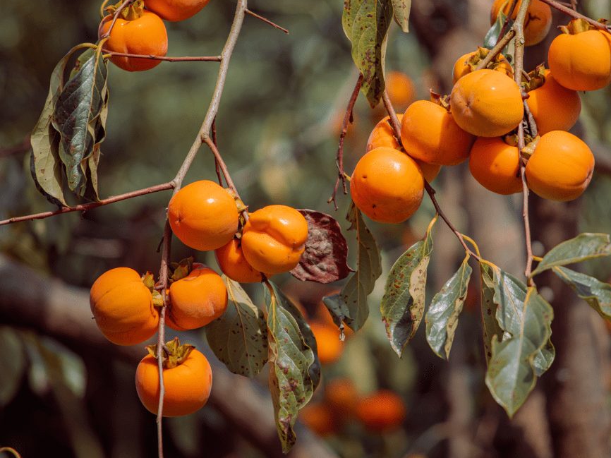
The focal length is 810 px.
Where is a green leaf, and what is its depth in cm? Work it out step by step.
Location: (288, 363)
Opposite edges: (275, 286), (287, 452)
Size in the image = sqrt((287 - 275)^2 + (452 - 286)^2) = 166 px
Actual size: about 13.4 cm
Depth = focal length * actual size / size in the image = 810 * 13.4 / 166 = 65.4 cm
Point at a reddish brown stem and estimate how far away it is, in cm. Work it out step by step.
Location: (341, 141)
Opposite edges: (334, 207), (360, 74)
Size in the image = sqrt((360 - 334)^2 + (207 - 74)^2) = 136 px
Actual size: about 11.2 cm
Depth = focal length * actual size / size in the image = 810 * 11.2 / 136 = 66.7 cm
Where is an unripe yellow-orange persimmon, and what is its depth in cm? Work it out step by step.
Location: (486, 104)
Opposite edges: (449, 99), (523, 109)
Size in the image = sqrt((523 - 449)^2 + (109 - 99)^2) = 75 px
Actual size: about 5.4 cm
Depth = focal length * actual size / size in the image = 810 * 5.4 / 75 = 58.3 cm
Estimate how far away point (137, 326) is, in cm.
62.0
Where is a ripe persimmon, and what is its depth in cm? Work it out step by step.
Location: (123, 307)
Opposite edges: (106, 272), (140, 342)
Size in the image = sqrt((140 - 106)^2 + (342 - 272)^2) = 78 px
Actual size: about 5.9 cm
Depth = focal length * actual size / size in the image = 810 * 5.9 / 78 = 61.3 cm
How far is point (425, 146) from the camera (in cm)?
63.2
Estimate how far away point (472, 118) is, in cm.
59.7
